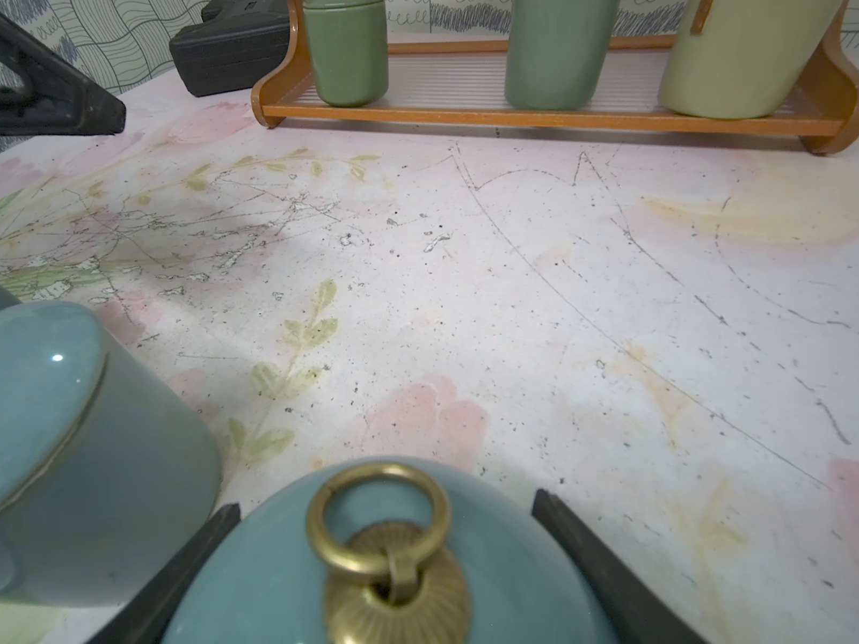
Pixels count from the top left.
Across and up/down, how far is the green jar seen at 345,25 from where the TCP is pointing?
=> left 3.7 cm; up 15.6 cm
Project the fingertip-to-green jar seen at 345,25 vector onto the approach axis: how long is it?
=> approximately 31.7 cm
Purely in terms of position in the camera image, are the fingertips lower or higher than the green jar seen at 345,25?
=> lower
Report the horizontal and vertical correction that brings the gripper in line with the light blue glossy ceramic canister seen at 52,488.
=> left 9.0 cm; up 0.5 cm
